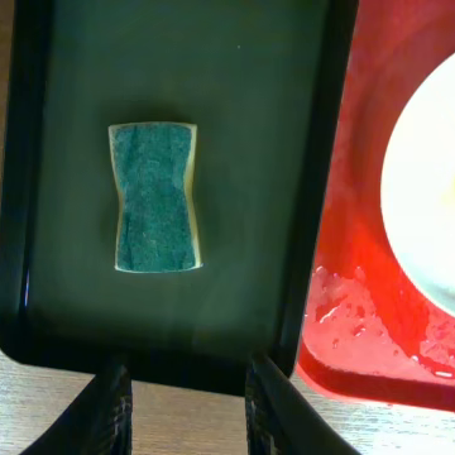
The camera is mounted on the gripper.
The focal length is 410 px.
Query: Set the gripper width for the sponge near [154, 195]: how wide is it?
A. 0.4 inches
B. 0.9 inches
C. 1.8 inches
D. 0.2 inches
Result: C
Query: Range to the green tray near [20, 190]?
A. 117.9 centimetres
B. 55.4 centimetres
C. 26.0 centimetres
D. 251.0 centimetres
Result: C
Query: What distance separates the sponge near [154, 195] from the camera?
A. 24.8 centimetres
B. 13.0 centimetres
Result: A
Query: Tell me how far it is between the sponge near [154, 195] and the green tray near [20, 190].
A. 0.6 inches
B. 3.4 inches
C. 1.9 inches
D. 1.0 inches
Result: B
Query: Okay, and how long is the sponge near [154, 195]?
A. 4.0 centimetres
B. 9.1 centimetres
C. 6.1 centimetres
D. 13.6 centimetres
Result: B
